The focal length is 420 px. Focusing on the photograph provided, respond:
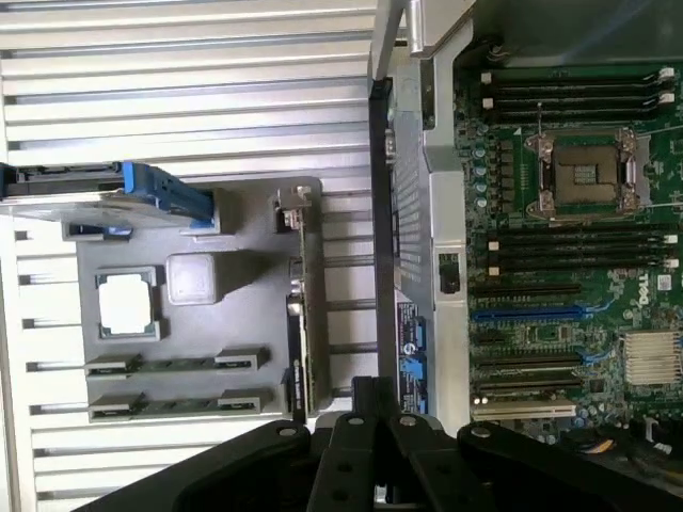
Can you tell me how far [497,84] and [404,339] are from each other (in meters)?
0.228

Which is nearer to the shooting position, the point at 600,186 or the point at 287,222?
the point at 287,222

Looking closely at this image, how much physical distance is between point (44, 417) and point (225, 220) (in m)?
0.255

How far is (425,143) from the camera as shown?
8.63 inches

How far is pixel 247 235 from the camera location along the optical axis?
14.48 inches

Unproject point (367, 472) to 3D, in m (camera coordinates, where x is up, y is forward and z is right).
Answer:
(-0.042, 0.083, 0.005)

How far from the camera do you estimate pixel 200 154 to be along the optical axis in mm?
376

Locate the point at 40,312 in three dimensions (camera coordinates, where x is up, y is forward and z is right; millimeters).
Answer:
(-47, 378, -274)

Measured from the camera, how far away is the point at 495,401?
358 mm

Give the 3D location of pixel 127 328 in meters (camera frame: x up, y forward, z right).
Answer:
(-0.057, 0.356, -0.182)

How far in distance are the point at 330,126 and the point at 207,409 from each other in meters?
0.268

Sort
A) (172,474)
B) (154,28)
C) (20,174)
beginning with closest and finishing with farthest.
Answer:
(172,474) < (20,174) < (154,28)

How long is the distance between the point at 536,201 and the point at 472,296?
0.097 m

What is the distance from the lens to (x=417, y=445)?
96 millimetres

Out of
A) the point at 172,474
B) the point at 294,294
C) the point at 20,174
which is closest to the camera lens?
the point at 172,474

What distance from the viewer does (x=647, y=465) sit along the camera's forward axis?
0.287 m

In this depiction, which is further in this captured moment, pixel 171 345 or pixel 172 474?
pixel 171 345

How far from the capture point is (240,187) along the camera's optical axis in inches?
14.49

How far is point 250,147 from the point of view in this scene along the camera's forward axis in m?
0.376

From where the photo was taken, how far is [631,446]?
0.988 ft

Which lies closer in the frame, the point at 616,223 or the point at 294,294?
the point at 294,294

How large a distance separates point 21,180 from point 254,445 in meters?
0.211

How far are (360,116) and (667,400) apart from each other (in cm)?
36.5
